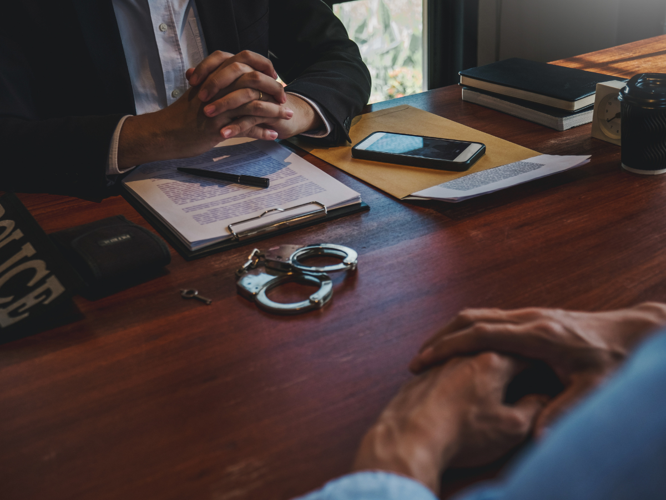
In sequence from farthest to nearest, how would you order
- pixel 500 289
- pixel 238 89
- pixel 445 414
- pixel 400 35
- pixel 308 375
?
pixel 400 35 → pixel 238 89 → pixel 500 289 → pixel 308 375 → pixel 445 414

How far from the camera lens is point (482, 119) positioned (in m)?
1.24

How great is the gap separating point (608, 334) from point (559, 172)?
0.53 metres

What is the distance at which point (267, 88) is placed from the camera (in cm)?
104

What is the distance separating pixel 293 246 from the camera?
2.44ft

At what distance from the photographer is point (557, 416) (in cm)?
43

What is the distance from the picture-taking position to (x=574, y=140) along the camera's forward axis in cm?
109

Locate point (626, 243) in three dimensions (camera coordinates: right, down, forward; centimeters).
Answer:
(42, -1, 73)

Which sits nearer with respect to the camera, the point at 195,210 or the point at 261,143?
the point at 195,210

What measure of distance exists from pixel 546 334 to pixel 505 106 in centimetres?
93

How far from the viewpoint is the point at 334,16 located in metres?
1.53

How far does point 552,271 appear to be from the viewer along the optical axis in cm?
68

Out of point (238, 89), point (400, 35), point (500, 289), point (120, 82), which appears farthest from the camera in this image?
point (400, 35)

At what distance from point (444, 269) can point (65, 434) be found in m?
0.49

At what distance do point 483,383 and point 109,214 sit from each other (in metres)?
0.75

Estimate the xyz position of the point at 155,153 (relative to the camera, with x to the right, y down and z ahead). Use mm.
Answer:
(-358, -195, 1027)

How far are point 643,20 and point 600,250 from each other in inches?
107

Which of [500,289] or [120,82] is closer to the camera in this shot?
[500,289]

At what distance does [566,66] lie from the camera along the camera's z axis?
159 centimetres

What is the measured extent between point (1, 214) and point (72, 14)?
678 mm

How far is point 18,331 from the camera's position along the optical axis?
625mm

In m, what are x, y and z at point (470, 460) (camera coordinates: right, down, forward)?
(0.12, 0.18, 0.43)

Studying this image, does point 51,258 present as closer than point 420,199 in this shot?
Yes
